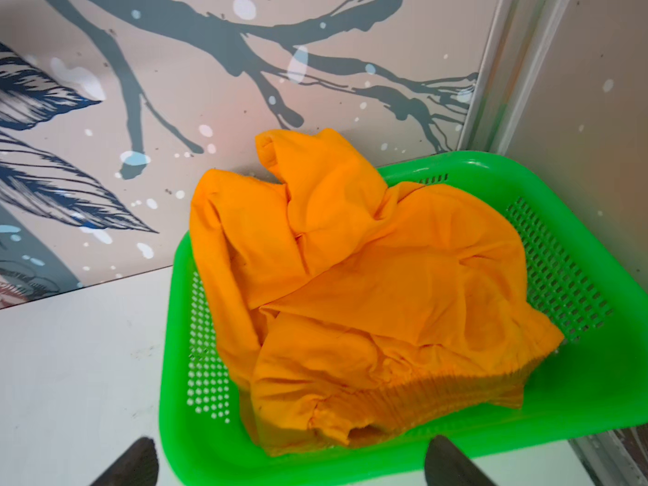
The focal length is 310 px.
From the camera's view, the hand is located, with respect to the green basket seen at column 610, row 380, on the left.
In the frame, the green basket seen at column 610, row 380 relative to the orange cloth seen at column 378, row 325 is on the right.
